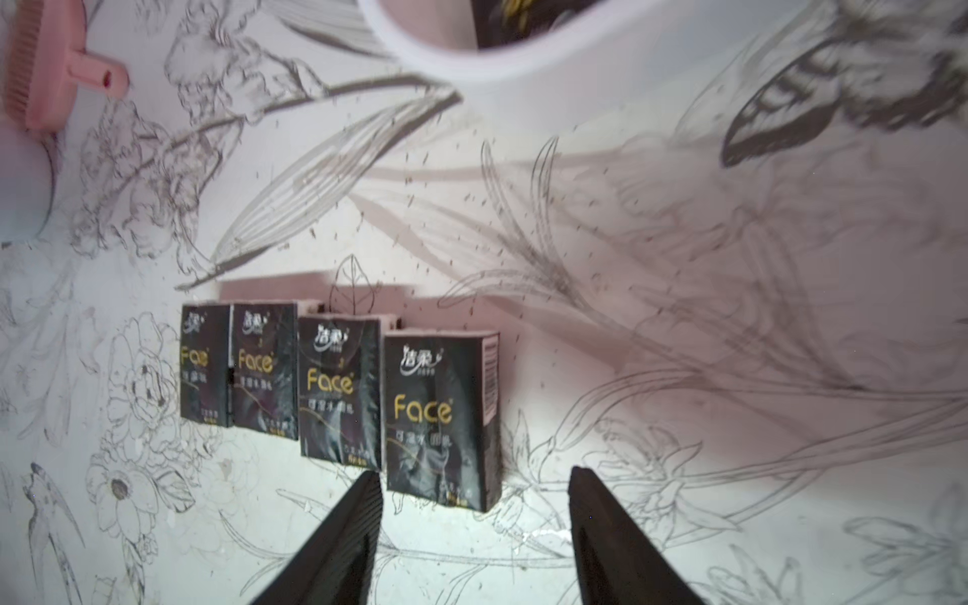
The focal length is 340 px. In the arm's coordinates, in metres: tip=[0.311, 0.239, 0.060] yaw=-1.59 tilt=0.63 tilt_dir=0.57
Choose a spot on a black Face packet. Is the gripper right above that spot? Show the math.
Black Face packet: at (206, 318)
Spot straight below the gripper: (523, 431)
Gap right in the picture ≈ -0.170 m
Gap up in the picture ≈ 0.042 m
Picture right, in the arm's axes = (cos(yaw), sin(yaw)) = (cos(-1.59), sin(-1.59)) = (-0.019, -1.000)
Picture up, in the arm's axes = (-sin(yaw), cos(yaw)) = (1.000, -0.019)
Move = gap right · picture right + gap up · picture up = -0.170 · (-0.019, -1.000) + 0.042 · (1.000, -0.019) = (0.045, 0.169) m
Target = tip + move = (0.311, 0.239) + (0.045, 0.169) = (0.356, 0.408) m
Length of the move = √(0.045² + 0.169²) = 0.175 m
Lined up (within 0.02 m)? 0.175 ≥ 0.02, so no
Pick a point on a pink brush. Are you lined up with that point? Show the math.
Pink brush: at (75, 68)
Spot straight below the gripper: (523, 431)
Gap right in the picture ≈ -0.373 m
Gap up in the picture ≈ 0.230 m
Picture right, in the arm's axes = (cos(yaw), sin(yaw)) = (cos(-1.59), sin(-1.59)) = (-0.019, -1.000)
Picture up, in the arm's axes = (-sin(yaw), cos(yaw)) = (1.000, -0.019)
Move = gap right · picture right + gap up · picture up = -0.373 · (-0.019, -1.000) + 0.230 · (1.000, -0.019) = (0.237, 0.369) m
Target = tip + move = (0.311, 0.239) + (0.237, 0.369) = (0.548, 0.608) m
Length of the move = √(0.237² + 0.369²) = 0.439 m
Lined up (within 0.02 m)? 0.439 ≥ 0.02, so no
